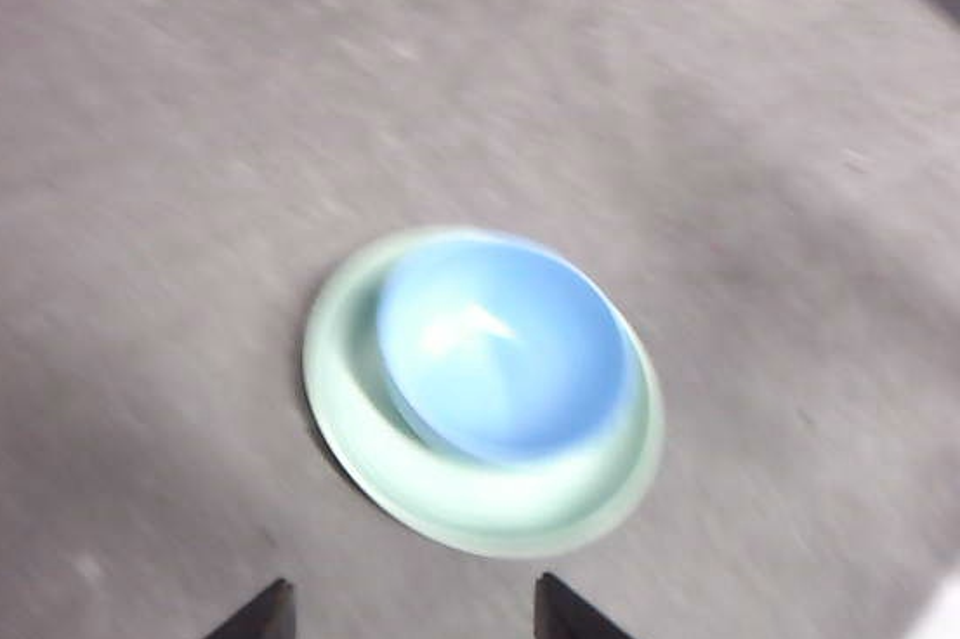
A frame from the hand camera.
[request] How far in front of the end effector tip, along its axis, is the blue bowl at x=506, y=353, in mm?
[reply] Approx. 342 mm
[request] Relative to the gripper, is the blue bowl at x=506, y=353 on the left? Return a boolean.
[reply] False
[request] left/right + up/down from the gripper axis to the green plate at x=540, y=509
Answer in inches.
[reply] 2.6 in right, then 5.0 in down
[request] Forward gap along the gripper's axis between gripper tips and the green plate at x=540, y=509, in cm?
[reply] Approx. 27.3 cm
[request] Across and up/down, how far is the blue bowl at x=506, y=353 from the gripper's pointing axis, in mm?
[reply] 51 mm right, then 60 mm down
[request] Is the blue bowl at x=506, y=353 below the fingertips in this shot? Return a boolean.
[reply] False
